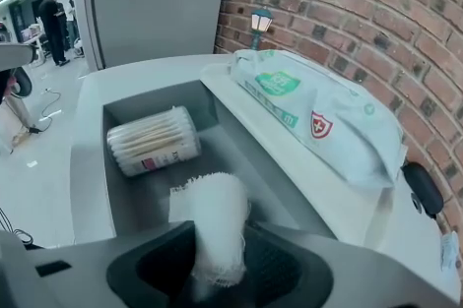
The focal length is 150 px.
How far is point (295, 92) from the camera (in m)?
0.099
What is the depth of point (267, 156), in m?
0.131
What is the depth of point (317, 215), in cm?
9.4
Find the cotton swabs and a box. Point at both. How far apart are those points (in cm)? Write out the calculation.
Cotton swabs: at (153, 141), depth ≈ 12.5 cm
Box: at (88, 180), depth ≈ 14.0 cm
Gap across the image ≈ 10.3 cm
Depth gap = 14.0 - 12.5 = 1.5 cm
Distance = sqrt(gap across the image^2 + depth gap^2) = sqrt(10.3^2 + 1.5^2) = 10.4 cm
